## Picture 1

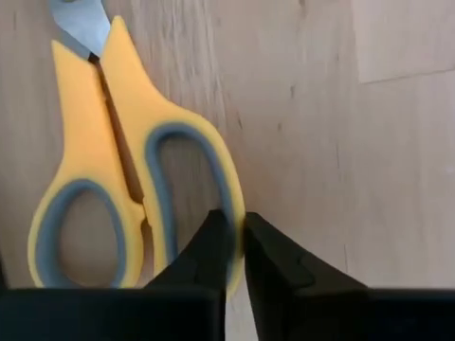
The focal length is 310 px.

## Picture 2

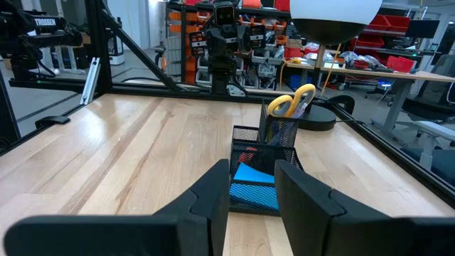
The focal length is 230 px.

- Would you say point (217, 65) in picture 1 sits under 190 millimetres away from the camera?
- Yep.
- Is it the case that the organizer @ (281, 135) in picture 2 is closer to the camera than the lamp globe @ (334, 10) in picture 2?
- Yep.
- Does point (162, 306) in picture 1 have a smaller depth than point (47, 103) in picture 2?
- Yep.
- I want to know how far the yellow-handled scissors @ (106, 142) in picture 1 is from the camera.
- 95 millimetres.
